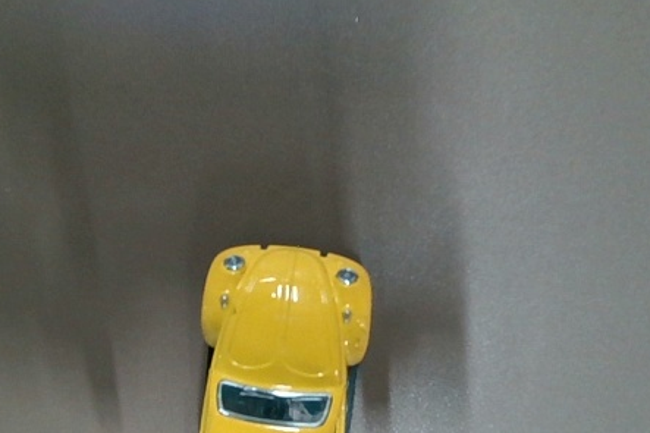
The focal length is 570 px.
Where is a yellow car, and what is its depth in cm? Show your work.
Location: (286, 311)
Edge pixels: (203, 410), (348, 419)
Apparent size = sqrt((348 - 203)^2 + (419 - 410)^2) = 145 px
Actual size: about 3.4 cm
Depth = focal length * actual size / apparent size = 570 * 3.4 / 145 = 13.4 cm
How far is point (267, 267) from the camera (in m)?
0.135
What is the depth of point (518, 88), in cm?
15.2
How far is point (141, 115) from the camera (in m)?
0.161
